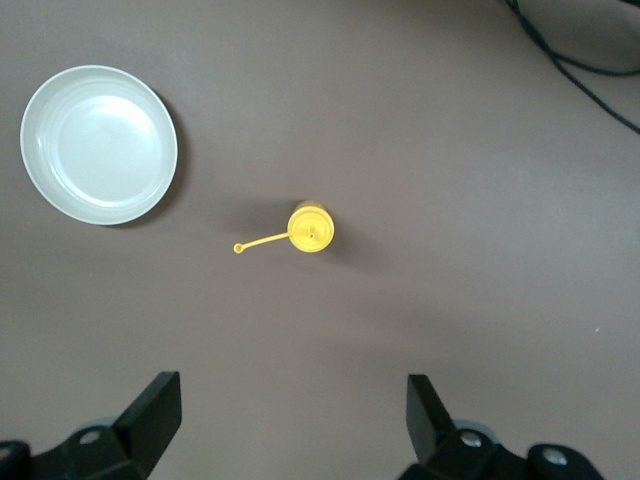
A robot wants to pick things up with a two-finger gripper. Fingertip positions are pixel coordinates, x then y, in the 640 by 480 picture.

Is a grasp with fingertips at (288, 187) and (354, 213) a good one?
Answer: No

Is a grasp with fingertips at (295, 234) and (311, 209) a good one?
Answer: No

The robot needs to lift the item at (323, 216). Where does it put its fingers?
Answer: [[274, 223], [343, 229]]

